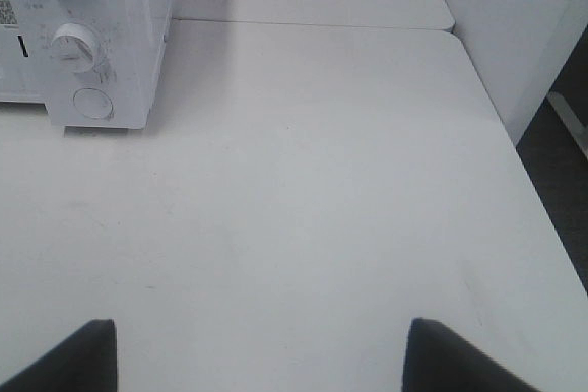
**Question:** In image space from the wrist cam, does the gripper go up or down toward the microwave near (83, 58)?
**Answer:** Up.

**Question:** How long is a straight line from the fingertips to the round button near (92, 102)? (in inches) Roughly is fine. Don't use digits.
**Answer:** Seventeen inches.

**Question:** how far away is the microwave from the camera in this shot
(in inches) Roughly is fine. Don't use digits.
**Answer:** Seventeen inches.

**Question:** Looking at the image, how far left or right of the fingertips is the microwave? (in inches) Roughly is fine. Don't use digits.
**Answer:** Six inches left.

